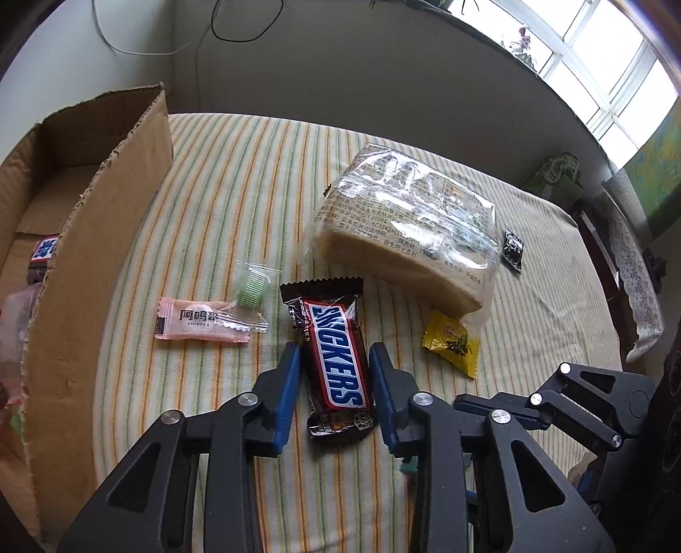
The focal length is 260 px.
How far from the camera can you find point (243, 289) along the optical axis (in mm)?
122

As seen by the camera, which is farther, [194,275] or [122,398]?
[194,275]

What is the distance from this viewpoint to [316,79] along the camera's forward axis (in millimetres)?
445

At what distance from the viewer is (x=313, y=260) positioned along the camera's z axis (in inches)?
5.86

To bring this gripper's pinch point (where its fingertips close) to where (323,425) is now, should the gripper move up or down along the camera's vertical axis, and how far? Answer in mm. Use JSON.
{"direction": "down", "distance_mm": 28}

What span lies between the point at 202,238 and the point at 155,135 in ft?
0.240

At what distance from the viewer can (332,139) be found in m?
0.208

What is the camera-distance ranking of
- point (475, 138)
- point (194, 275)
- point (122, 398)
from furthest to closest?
point (475, 138), point (194, 275), point (122, 398)

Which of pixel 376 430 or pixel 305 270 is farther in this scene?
pixel 305 270

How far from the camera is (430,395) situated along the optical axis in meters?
0.079

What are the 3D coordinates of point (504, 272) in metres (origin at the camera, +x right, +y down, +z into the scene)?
(0.146, -0.009, 0.194)

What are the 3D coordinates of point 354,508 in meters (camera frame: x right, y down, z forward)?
(0.009, 0.109, 0.092)

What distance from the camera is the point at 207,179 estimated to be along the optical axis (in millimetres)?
155

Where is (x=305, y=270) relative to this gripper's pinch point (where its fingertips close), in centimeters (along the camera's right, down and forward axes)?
(-1.6, -4.2, 1.4)

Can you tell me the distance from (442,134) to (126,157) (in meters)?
0.708

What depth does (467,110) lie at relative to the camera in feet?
1.639

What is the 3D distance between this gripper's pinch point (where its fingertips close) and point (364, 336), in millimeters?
18

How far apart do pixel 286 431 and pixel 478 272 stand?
0.421ft

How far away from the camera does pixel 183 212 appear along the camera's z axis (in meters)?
0.140

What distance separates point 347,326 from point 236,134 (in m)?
0.179

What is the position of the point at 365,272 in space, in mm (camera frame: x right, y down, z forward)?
(18, -6, 154)

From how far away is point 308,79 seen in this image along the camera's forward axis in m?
0.444

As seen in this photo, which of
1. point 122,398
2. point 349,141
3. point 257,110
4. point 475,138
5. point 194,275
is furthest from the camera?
point 475,138

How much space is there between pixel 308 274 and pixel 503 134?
0.762 m

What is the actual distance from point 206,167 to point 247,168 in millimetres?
31

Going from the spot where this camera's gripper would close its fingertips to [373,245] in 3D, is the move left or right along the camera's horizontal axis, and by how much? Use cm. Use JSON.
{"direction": "right", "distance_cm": 1.9}

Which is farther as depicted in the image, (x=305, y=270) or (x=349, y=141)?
(x=349, y=141)
